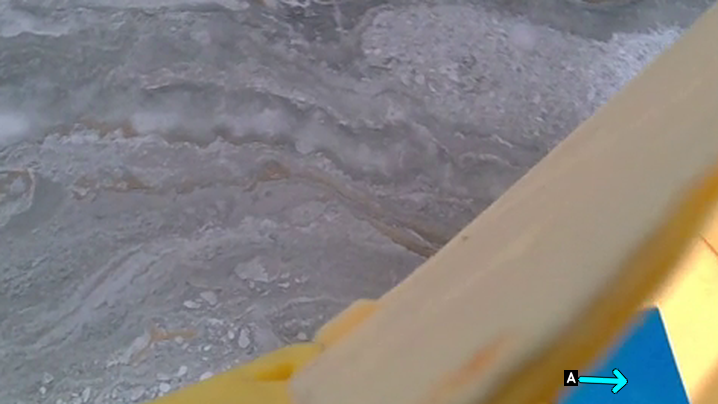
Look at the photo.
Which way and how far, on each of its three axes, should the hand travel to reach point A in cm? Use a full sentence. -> Relative to the jaws and in their own frame, point A is 7.9cm right, 5.6cm down and 5.3cm forward.
